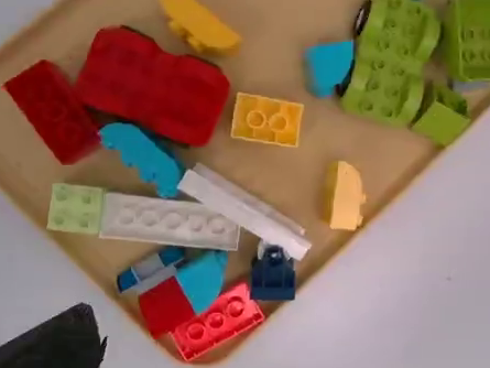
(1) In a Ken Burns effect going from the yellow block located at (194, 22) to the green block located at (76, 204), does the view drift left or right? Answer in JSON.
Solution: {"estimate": "left"}
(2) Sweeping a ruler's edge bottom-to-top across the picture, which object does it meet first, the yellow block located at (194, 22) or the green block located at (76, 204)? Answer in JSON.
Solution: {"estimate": "the green block"}
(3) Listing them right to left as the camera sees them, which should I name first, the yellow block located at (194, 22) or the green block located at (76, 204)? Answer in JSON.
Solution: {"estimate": "the yellow block"}
